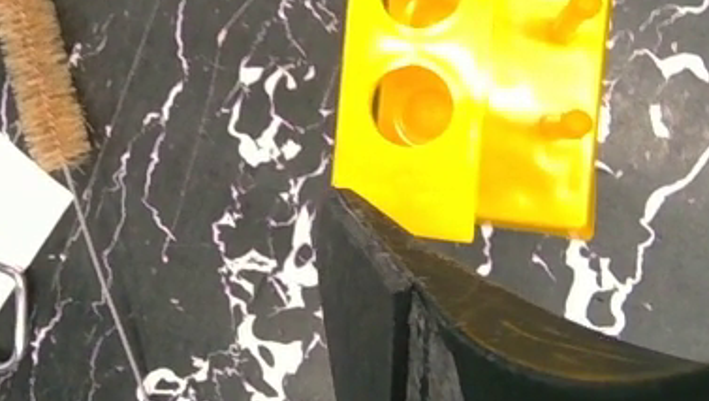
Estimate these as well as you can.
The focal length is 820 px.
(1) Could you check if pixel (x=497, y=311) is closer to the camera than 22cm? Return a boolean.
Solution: true
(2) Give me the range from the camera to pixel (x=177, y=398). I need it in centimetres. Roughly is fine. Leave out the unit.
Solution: 34
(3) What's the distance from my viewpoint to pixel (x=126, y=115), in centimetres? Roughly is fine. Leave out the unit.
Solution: 33
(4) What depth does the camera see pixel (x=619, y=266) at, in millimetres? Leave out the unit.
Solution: 309
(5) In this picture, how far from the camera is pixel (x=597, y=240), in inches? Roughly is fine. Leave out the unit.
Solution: 12
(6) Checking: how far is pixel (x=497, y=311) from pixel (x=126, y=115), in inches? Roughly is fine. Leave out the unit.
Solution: 10
